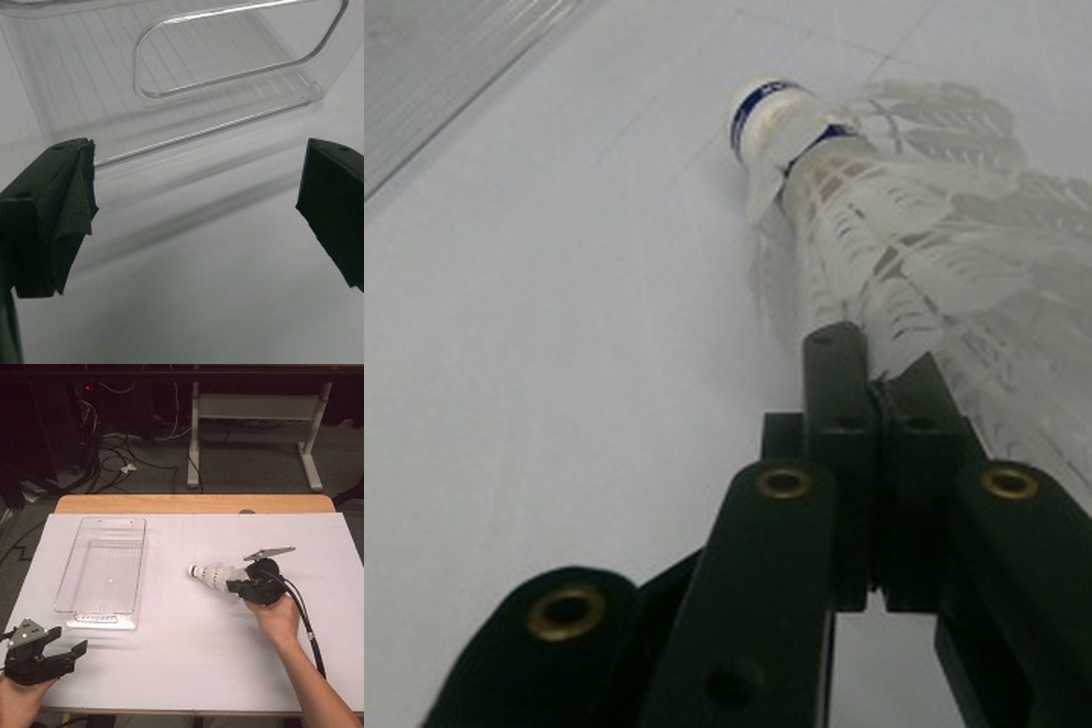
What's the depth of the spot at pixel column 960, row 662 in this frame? 6.8 cm
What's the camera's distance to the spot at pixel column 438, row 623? 15.8 cm
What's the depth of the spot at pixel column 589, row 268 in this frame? 19.3 cm
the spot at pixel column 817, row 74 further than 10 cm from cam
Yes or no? yes
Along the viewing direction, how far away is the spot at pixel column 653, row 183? 20.1 cm
